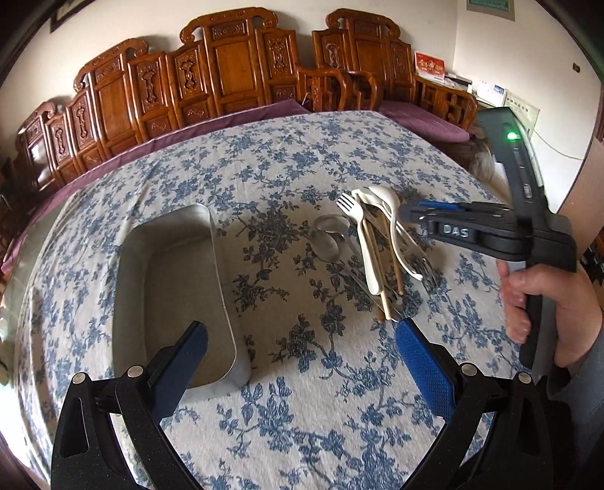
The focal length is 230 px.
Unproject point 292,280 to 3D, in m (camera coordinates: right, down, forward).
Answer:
(-0.009, 0.026, 0.248)

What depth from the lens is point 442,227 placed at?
5.96 inches

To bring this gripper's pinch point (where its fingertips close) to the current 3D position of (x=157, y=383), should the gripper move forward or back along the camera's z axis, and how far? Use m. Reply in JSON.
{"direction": "back", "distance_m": 0.068}

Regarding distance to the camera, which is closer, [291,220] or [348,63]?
[291,220]

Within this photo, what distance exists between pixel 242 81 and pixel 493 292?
1.304 meters

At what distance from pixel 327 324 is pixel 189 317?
143mm

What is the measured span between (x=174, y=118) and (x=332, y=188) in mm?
1099

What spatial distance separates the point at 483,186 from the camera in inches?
14.60

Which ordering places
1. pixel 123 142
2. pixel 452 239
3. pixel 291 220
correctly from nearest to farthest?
1. pixel 452 239
2. pixel 291 220
3. pixel 123 142

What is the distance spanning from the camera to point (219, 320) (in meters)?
0.216

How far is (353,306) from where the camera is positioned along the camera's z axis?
0.227m

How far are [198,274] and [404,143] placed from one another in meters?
0.520

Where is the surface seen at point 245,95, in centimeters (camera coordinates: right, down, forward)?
(-29.1, -84.3, 97.3)

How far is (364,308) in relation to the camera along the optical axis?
0.735 ft

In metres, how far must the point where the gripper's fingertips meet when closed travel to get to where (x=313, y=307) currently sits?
0.099

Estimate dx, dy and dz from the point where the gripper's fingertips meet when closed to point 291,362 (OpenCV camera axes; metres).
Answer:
(-0.009, 0.060, 0.063)

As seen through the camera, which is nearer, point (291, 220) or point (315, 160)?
point (291, 220)

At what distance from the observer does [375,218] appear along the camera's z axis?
0.302 metres

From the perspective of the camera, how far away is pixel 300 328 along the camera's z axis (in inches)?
8.43

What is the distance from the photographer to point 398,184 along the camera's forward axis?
35.9 centimetres

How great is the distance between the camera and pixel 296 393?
0.573 feet

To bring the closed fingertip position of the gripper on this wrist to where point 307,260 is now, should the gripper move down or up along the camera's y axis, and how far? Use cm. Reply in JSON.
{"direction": "up", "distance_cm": 3.1}

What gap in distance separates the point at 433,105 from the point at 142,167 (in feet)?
4.954

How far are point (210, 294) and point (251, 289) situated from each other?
0.046m

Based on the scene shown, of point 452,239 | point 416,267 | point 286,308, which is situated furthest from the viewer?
point 416,267

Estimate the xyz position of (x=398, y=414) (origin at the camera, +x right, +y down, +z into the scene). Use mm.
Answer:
(84, 138, 156)
